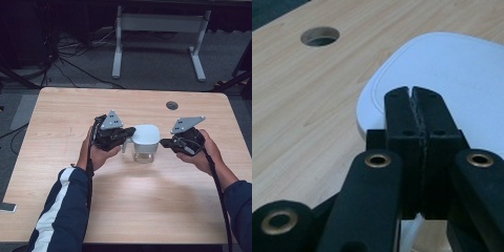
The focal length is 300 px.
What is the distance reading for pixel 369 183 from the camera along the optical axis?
6.9 cm

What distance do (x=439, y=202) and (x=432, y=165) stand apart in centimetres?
1.2

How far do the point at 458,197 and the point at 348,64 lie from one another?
28.4cm

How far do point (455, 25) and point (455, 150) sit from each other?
1.156ft

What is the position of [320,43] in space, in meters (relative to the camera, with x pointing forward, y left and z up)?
(0.376, 0.071, 0.102)

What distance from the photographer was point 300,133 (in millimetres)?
274

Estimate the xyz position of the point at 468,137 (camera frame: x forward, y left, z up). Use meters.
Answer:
(0.101, -0.031, -0.004)

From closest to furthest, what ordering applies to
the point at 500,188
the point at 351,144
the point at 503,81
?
the point at 500,188
the point at 503,81
the point at 351,144

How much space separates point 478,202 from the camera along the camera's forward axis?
6.3cm

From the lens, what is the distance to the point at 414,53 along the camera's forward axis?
142 millimetres

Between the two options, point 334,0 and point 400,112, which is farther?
point 334,0

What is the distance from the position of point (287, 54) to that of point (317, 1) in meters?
0.143

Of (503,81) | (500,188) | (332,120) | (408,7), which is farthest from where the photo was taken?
(408,7)

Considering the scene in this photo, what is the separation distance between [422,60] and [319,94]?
19.0cm

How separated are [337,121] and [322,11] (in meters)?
0.226

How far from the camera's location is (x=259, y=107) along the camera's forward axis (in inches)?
11.76

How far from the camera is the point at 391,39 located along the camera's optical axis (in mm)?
377

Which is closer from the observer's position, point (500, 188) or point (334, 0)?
point (500, 188)

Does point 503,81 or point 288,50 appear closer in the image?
point 503,81

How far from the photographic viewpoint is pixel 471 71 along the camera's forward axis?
12.7cm

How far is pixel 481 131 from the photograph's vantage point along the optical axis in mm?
102

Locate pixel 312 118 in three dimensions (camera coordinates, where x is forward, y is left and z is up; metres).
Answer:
(0.285, 0.061, 0.007)

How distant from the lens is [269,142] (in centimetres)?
26.7
